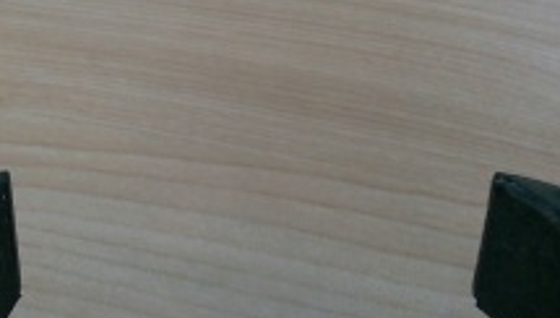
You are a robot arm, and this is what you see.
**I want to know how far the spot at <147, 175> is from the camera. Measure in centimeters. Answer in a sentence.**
Seen from the camera, the spot at <147, 175> lies at a depth of 15.9 centimeters.

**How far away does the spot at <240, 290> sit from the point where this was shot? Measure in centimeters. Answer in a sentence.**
The spot at <240, 290> has a depth from the camera of 14.0 centimeters.

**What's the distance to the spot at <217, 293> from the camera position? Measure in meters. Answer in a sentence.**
Looking through the camera, the spot at <217, 293> is about 0.139 meters away.

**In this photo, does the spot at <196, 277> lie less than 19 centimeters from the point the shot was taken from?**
Yes

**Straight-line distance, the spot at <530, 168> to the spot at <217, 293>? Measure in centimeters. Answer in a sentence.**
The distance from the spot at <530, 168> to the spot at <217, 293> is 9.1 centimeters.

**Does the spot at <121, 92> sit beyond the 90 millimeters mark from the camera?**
Yes

